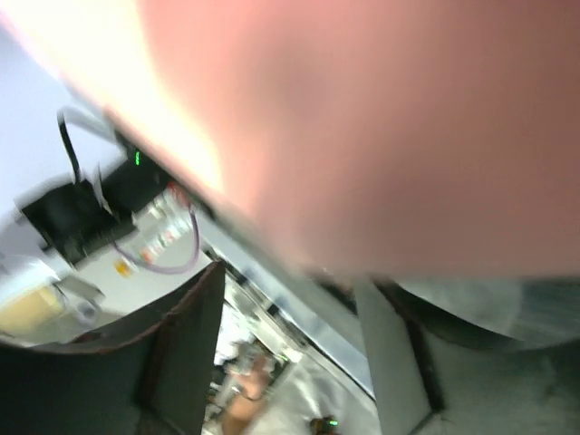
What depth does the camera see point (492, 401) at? Around 52 mm
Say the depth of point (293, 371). Around 1194 mm
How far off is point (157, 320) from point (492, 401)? Around 70 mm
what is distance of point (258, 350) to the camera Around 1136 mm
